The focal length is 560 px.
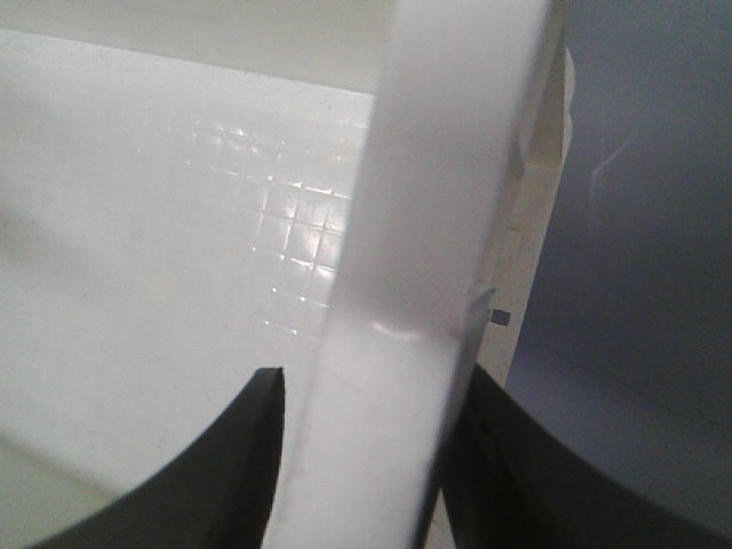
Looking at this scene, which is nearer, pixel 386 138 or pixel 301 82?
pixel 386 138

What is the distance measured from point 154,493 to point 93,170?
1.023ft

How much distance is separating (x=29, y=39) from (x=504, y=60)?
0.397m

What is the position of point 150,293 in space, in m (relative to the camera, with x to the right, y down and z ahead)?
(-0.123, 0.021, 0.327)

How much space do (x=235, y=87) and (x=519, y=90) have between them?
280 millimetres

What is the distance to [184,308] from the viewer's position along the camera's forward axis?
0.317m

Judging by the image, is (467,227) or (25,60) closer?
(467,227)

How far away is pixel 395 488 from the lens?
80 mm

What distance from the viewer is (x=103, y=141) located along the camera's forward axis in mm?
343

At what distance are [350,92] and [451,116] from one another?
0.794 ft

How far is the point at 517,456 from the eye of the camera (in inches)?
3.52

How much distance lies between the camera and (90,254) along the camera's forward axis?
1.190 ft

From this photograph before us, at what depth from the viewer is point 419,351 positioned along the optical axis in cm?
7.8

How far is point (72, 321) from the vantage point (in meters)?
0.362

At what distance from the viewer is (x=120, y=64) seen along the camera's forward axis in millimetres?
346

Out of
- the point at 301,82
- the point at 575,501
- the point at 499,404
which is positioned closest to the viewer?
the point at 575,501

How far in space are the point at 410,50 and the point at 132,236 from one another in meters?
0.289

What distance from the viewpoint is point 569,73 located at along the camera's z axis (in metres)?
0.195

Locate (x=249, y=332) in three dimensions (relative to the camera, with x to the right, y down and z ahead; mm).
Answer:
(-64, 42, 314)

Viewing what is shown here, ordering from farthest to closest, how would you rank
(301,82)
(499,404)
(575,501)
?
1. (301,82)
2. (499,404)
3. (575,501)

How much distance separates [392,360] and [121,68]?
1.090 feet

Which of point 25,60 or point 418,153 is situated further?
point 25,60

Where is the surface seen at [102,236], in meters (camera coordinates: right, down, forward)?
(-0.166, -0.013, 0.361)
